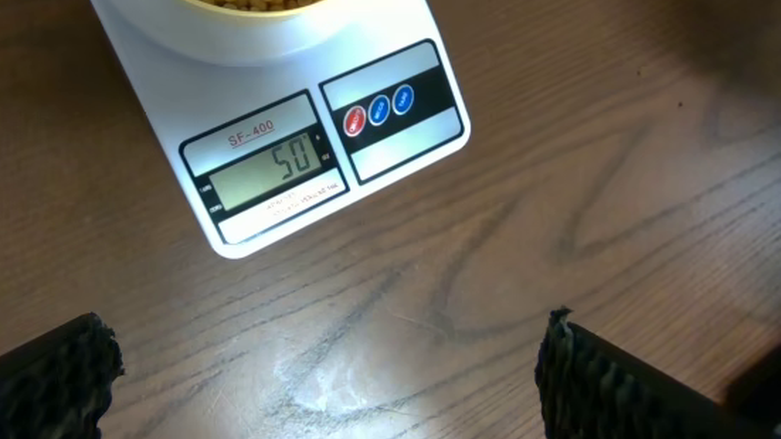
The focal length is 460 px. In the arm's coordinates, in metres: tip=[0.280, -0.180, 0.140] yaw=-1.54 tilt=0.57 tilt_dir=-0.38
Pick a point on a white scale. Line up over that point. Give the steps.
White scale: at (291, 135)
Going straight down, the gripper lands at: (258, 267)
Gap right in the picture ≈ 0.012 m
Gap up in the picture ≈ 0.066 m
Picture right, in the arm's axes = (cos(yaw), sin(yaw)) = (cos(-1.54), sin(-1.54)) = (0.031, -1.000)
Picture up, in the arm's axes = (-sin(yaw), cos(yaw)) = (1.000, 0.031)
Move = gap right × picture right + gap up × picture up = 0.012 × (0.031, -1.000) + 0.066 × (1.000, 0.031) = (0.066, -0.010) m
Goal = tip + move = (0.280, -0.180) + (0.066, -0.010) = (0.346, -0.190) m
Length of the move = √(0.066² + (-0.010)²) = 0.067 m
Already lined up (within 0.02 m)? 0.067 ≥ 0.02, so no
